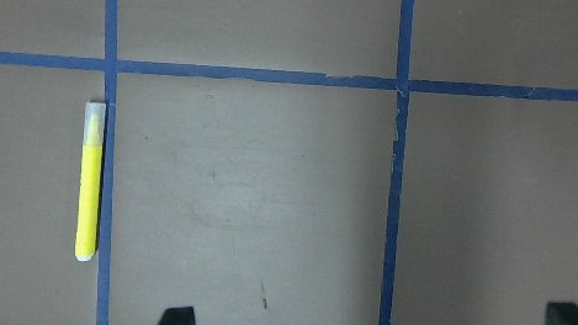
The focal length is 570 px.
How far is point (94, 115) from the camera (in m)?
0.467
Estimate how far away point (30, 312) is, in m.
0.493
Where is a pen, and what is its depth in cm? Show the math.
Position in the image: (95, 110)
Edges: (84, 260), (96, 102)
Apparent span = √((96 − 84)² + (260 − 102)²) = 158 px
True span ≈ 13.3 cm
Distance = focal length × true span ÷ apparent span = 570 × 13.3 ÷ 158 = 48.0 cm
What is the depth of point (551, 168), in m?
0.475
